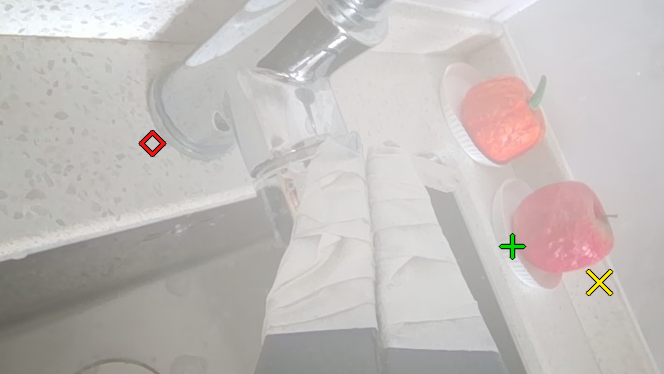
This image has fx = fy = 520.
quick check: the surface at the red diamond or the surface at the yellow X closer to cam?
surface at the red diamond
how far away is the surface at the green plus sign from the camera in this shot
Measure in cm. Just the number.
44.5
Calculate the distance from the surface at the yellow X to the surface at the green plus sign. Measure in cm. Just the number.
12.2
